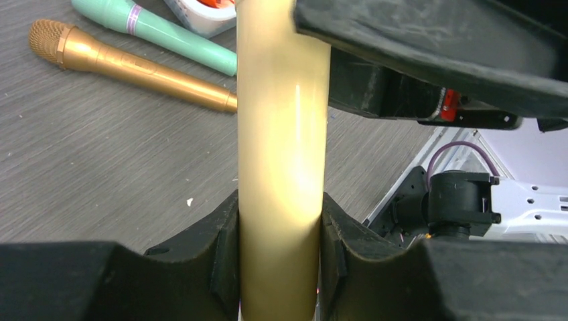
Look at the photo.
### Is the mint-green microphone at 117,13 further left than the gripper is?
yes

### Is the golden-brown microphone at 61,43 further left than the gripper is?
yes

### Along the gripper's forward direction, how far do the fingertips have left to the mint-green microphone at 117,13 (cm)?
Approximately 26.7 cm.

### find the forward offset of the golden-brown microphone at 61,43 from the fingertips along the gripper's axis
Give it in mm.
200 mm from the fingertips.

